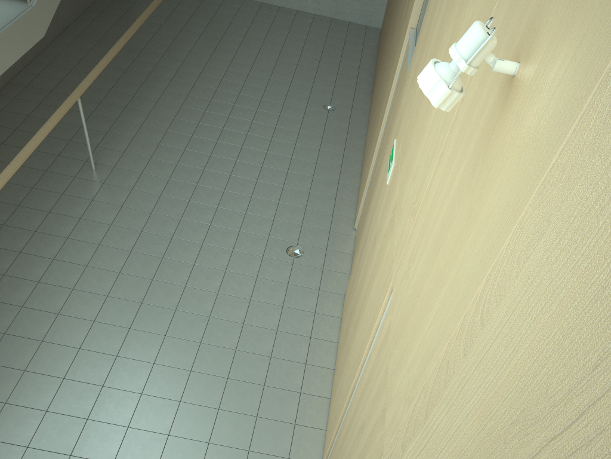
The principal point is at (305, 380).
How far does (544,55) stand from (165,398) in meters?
3.65

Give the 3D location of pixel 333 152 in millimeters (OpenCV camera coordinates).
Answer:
(373, -3010, 6680)

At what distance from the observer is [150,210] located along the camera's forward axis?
217 inches

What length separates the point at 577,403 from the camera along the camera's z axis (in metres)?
0.68

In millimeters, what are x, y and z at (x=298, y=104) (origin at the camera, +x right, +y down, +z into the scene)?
(-107, -3957, 7264)

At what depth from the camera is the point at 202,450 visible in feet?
13.0

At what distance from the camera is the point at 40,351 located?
429 centimetres

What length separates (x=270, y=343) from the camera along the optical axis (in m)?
4.69

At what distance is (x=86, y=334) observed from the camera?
4448mm

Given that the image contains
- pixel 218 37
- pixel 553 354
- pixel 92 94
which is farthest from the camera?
pixel 218 37

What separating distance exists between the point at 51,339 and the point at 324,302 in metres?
2.52

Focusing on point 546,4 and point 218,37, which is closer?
point 546,4

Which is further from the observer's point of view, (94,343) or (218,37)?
(218,37)

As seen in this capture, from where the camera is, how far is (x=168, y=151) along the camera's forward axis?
20.3ft

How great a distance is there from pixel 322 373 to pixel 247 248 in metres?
1.74

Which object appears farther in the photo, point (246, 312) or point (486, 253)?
point (246, 312)

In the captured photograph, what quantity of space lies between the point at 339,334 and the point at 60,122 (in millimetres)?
4495

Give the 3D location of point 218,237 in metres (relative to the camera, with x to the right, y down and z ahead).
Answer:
(-0.93, -1.53, 5.41)

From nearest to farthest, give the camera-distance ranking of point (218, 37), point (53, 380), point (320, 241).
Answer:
point (53, 380)
point (320, 241)
point (218, 37)

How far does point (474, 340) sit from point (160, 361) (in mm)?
3656

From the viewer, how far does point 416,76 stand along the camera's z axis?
9.87ft

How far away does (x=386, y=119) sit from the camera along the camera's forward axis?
4.74 metres

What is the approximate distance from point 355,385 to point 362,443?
66cm
